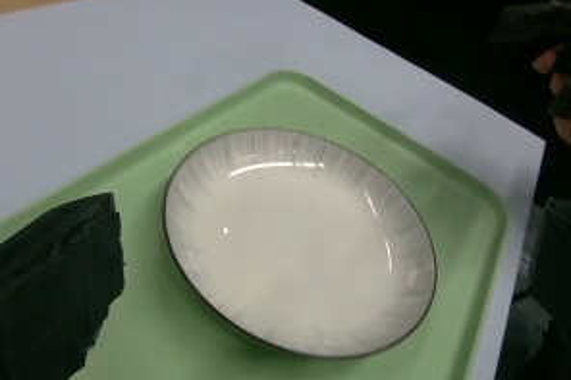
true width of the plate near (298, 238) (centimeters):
18
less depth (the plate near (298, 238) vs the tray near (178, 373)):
tray
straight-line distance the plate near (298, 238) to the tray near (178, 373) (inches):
5
